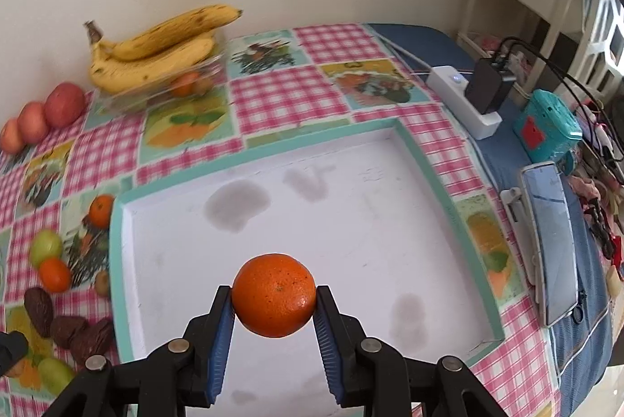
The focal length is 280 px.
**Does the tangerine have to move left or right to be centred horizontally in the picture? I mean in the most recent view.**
right

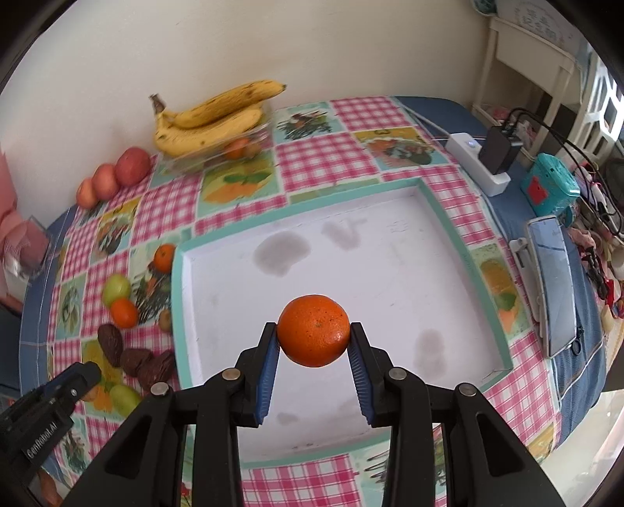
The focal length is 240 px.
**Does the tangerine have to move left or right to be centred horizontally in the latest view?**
right

